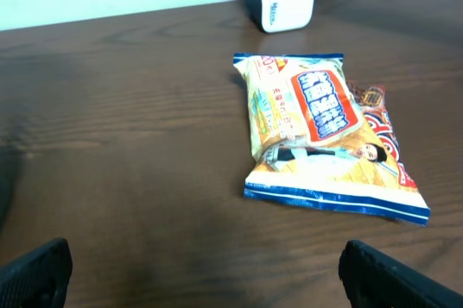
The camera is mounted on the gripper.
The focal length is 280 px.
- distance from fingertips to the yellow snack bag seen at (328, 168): 15.0 cm
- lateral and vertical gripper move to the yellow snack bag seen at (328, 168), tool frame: 9.4 cm right / 2.8 cm down
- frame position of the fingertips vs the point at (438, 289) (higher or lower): higher
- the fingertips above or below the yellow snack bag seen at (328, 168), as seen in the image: below
